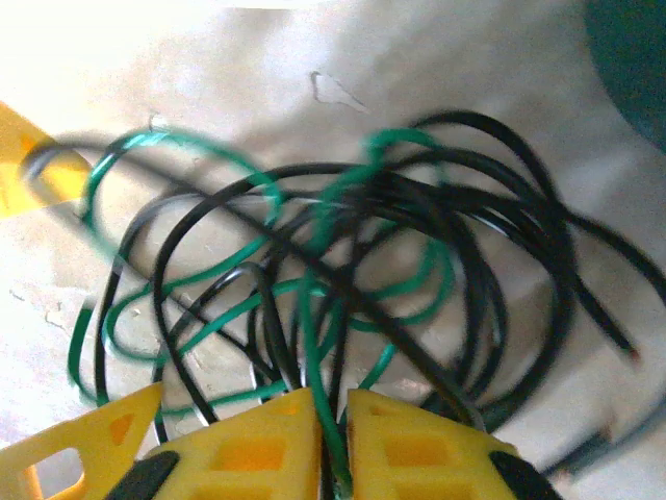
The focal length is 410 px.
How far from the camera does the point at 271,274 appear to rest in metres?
0.116

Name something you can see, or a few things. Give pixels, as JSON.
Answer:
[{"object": "cables", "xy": [359, 198]}]

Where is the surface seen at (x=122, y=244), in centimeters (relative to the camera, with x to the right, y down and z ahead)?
(-6.8, -0.3, 13.1)

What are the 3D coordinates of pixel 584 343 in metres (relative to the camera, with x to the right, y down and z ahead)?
(0.064, 0.023, 0.103)

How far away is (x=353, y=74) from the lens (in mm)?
105

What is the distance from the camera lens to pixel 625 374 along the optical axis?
0.102 metres

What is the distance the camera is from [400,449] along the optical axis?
0.071 meters

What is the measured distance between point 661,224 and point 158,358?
147 millimetres

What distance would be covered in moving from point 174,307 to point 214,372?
0.96 inches

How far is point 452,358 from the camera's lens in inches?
4.41

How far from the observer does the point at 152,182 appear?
0.408 feet

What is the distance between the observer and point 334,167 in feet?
0.356

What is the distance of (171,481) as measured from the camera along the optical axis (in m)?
0.057

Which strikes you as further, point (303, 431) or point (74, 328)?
point (74, 328)

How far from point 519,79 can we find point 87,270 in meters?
0.140

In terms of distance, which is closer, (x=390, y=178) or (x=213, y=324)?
(x=390, y=178)

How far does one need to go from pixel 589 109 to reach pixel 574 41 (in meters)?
0.016

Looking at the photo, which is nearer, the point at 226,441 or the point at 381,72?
the point at 226,441
